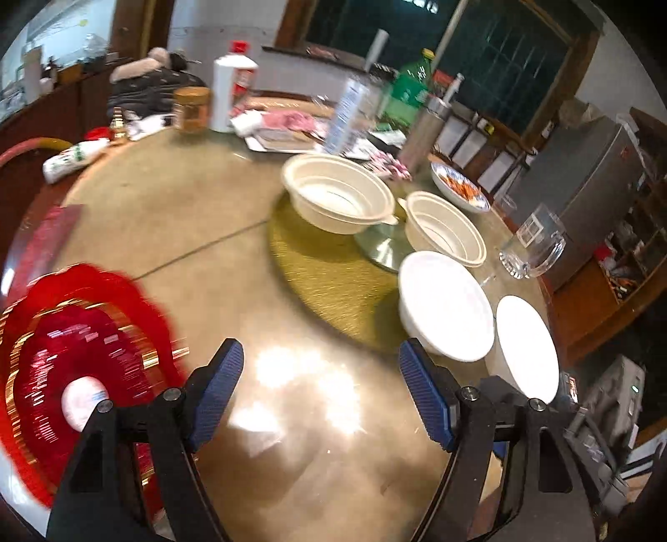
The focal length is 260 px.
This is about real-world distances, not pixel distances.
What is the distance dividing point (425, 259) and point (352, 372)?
0.478ft

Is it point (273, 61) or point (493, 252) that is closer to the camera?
point (493, 252)

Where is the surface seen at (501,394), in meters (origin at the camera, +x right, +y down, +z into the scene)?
(0.102, 0.069, 0.107)

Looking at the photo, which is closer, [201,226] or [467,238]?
[201,226]

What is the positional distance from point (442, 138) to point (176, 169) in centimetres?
161.7

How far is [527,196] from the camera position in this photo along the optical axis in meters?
1.25

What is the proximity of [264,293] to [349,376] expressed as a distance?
125 millimetres

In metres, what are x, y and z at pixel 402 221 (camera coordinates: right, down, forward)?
(0.129, -0.082, 0.384)

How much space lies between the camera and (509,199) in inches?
23.35

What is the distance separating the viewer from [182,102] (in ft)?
1.08

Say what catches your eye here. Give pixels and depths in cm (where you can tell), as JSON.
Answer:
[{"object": "gold turntable", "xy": [325, 274], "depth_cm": 28.4}, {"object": "jar", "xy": [192, 109], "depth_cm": 34.6}, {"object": "glass mug", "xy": [535, 246]}, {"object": "red cloth", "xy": [45, 237]}]

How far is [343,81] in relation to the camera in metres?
1.25

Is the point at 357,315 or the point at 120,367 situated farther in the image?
the point at 357,315

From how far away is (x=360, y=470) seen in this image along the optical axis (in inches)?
7.30

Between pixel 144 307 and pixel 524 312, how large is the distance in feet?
1.40

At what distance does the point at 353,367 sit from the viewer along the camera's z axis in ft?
0.82

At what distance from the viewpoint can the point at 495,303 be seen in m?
0.39

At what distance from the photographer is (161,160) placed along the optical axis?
356mm
